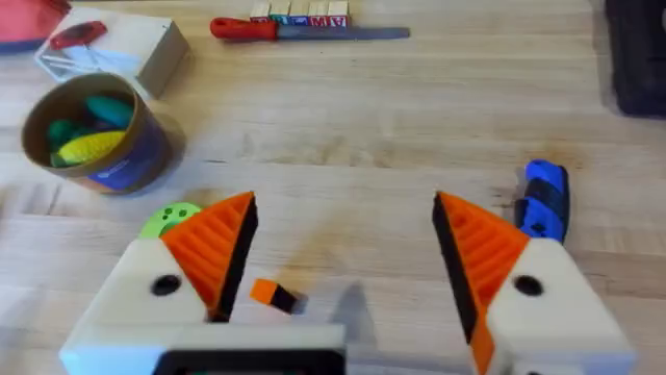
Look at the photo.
**Question:** How far apart are the spot at pixel (476, 89) and the spot at pixel (235, 70) in real space, point to point?
(1) 0.354 m
(2) 0.166 m
(3) 0.755 m
**Answer:** (1)

**Question:** Give me the depth of the spot at pixel (564, 45).
(1) 0.539 m
(2) 0.374 m
**Answer:** (1)

**Question:** I want the depth gap: how far behind the spot at pixel (400, 135) is the spot at pixel (235, 70)?
(1) 0.018 m
(2) 0.167 m
(3) 0.080 m
(4) 0.038 m
**Answer:** (3)

**Question:** What's the depth to the spot at pixel (476, 89)?
(1) 0.749 m
(2) 0.522 m
(3) 0.253 m
(4) 0.363 m
**Answer:** (2)

**Question:** What's the depth of the spot at pixel (405, 297) in this frame?
(1) 0.777 m
(2) 2.735 m
(3) 0.414 m
(4) 1.458 m
**Answer:** (3)

**Question:** Along the viewing direction, how far away is the spot at pixel (350, 331)?
(1) 0.405 m
(2) 0.840 m
**Answer:** (1)

